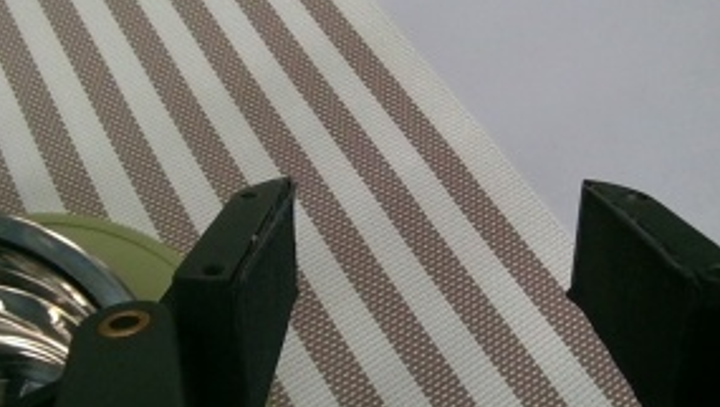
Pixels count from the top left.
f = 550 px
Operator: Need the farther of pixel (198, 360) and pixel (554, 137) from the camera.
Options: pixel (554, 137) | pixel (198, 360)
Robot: pixel (554, 137)
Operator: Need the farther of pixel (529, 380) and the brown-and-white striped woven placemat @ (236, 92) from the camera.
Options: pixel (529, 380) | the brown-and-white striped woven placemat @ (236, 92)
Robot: the brown-and-white striped woven placemat @ (236, 92)
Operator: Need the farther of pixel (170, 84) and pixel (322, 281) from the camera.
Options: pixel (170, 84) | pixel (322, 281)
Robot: pixel (170, 84)
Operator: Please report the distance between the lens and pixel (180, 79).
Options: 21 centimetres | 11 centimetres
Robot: 21 centimetres
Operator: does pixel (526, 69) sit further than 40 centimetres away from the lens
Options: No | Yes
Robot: No
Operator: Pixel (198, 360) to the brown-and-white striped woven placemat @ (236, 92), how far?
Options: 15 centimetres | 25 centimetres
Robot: 15 centimetres
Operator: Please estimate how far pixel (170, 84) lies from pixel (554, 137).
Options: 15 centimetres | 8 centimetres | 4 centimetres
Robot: 15 centimetres
